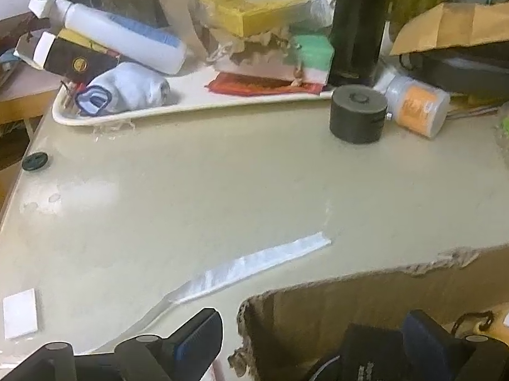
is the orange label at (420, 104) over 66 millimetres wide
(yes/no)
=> no
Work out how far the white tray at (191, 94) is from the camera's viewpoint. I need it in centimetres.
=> About 45.8 centimetres from the camera.
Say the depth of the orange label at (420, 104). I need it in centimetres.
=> Depth: 41.2 centimetres.
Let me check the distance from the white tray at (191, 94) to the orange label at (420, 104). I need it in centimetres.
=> Just about 26.1 centimetres.
